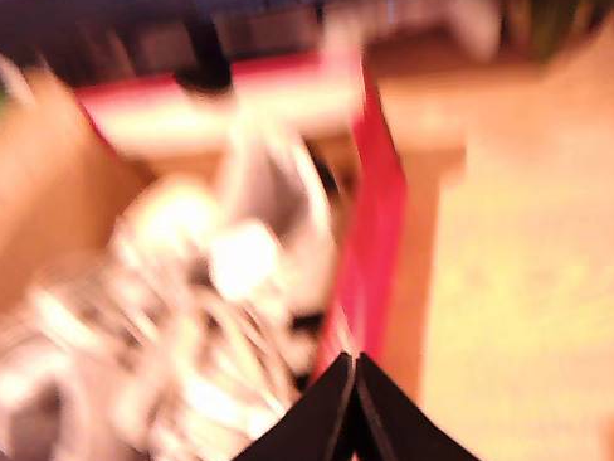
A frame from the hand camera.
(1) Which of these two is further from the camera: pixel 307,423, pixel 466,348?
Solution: pixel 466,348
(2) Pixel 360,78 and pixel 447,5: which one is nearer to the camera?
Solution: pixel 360,78
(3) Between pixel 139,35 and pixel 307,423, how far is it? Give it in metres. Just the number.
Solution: 0.425
